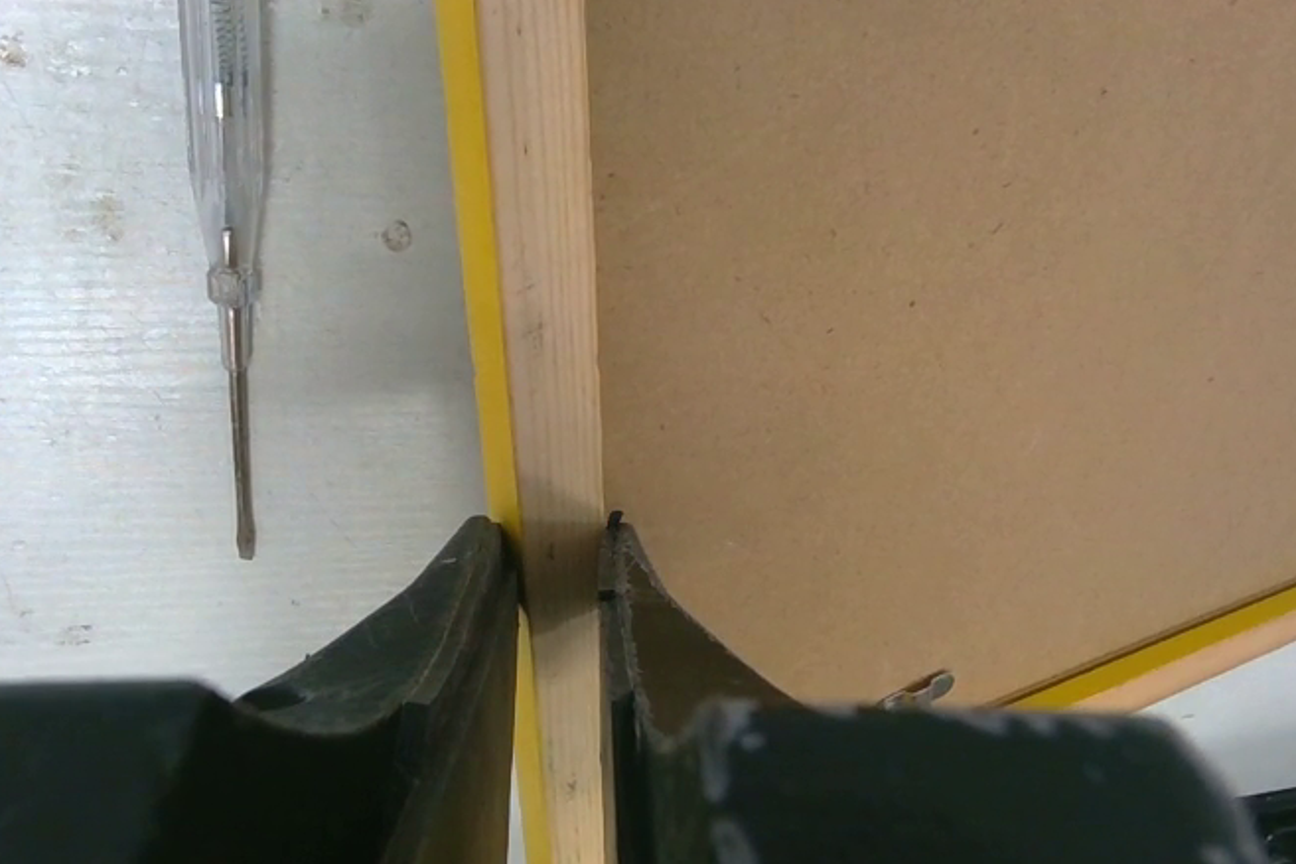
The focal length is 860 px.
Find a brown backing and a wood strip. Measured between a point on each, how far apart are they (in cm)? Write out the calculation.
Brown backing: at (1010, 194), depth ≈ 17.0 cm
Wood strip: at (511, 0), depth ≈ 10.7 cm
Difference in the image plane ≈ 9.5 cm
Depth difference = 17.0 - 10.7 = 6.3 cm
Straight-line distance = sqrt(difference in the image plane^2 + depth difference^2) = sqrt(9.5^2 + 6.3^2) = 11.4 cm
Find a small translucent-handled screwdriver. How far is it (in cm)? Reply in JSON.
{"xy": [221, 75], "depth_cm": 16.7}
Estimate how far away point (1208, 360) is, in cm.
21.9
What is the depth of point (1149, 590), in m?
0.24
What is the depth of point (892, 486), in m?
0.18
